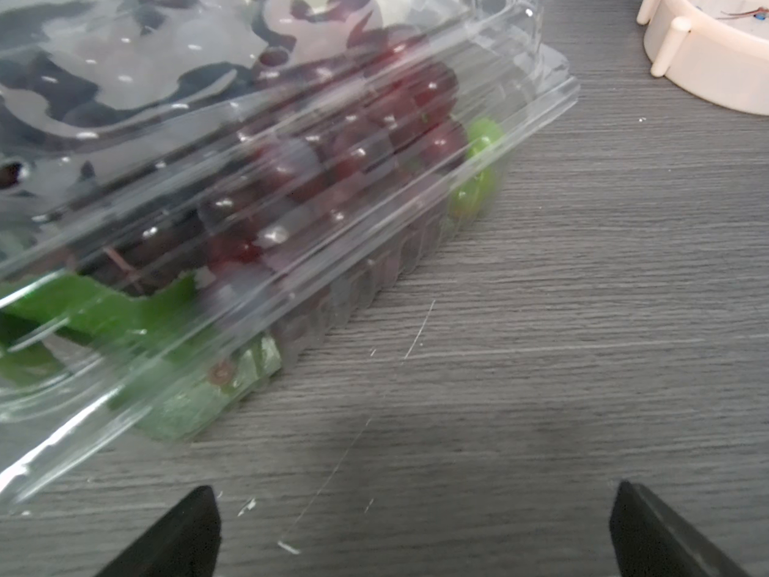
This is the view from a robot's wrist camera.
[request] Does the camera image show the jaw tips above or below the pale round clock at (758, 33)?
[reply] below
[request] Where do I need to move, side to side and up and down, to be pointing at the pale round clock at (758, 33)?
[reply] right: 204 millimetres; up: 96 millimetres
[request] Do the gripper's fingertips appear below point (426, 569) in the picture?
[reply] no
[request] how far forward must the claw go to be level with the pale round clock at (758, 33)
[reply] 226 millimetres
